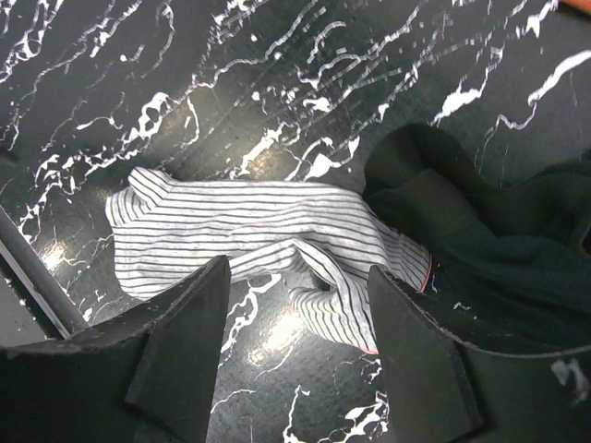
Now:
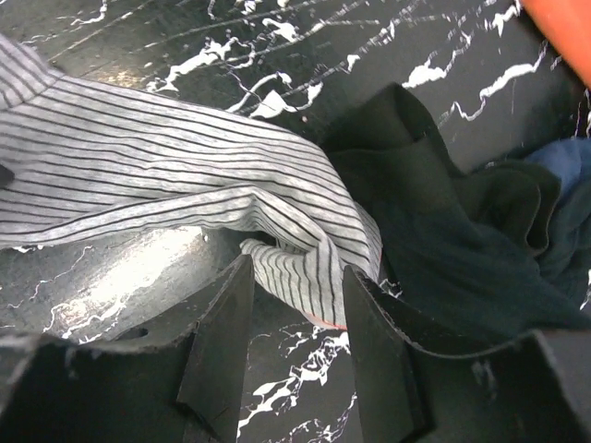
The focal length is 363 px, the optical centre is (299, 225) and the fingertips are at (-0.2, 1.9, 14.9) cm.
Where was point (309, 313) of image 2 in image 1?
[348, 343]
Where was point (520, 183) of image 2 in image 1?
[578, 184]
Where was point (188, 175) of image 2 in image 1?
[255, 236]
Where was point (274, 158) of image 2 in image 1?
[315, 211]
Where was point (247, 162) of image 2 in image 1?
[294, 219]
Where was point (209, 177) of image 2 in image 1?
[268, 235]
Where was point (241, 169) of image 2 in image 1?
[290, 225]
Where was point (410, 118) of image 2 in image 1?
[432, 149]
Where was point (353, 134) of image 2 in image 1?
[374, 177]
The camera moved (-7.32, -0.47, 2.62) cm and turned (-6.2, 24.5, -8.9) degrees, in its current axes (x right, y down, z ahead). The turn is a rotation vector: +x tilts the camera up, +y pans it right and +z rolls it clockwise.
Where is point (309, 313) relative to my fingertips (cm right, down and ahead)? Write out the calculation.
Match in image 1: (348, 343)
Lens distortion: small
With the camera's turn undone = (348, 343) rotated by (6.2, -24.5, 8.9) degrees = (174, 299)
Disparity in x = 174 - 309 = -135 px
Pixels from centre = 174 - 299 = -125 px
Depth = (focal length * move right - pixels from centre * move ahead) / disparity = (363 * (-7.32) - (-125) * 2.62) / (-135) = (-2657.16 - (-327.5)) / (-135) = -2329.66 / (-135) = 17.3 cm
Right of the camera = (x - centre x) * depth / focal length = (309 - 299) * 17.3 / 363 = 0.5 cm
Down from the camera = (y - centre y) * depth / focal length = (313 - 225) * 17.3 / 363 = 4.2 cm
From the fingertips = (right, down, depth) - fingertips = (0.5, 4.2, 17.3) - (-0.2, 1.9, 14.9) = (0.7, 2.3, 2.4) cm
Between the fingers? no
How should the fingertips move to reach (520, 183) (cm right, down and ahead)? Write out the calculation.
Match in image 1: (578, 184)
Lens distortion: small
With the camera's turn undone = (578, 184) rotated by (6.2, -24.5, 8.9) degrees = (390, 180)
Disparity in x = 390 - 520 = -130 px
Pixels from centre = 390 - 299 = 91 px
Depth = (focal length * move right - pixels from centre * move ahead) / disparity = (363 * (-7.32) - 91 * 2.62) / (-130) = (-2657.16 - 238.42) / (-130) = -2895.58 / (-130) = 22.3 cm
Right of the camera ~ 13.8 cm
Down from the camera ~ -2.6 cm
From the fingertips = (right, down, depth) - fingertips = (13.8, -2.6, 22.3) - (-0.2, 1.9, 14.9) = (14.0, -4.5, 7.4) cm
Between the fingers? no
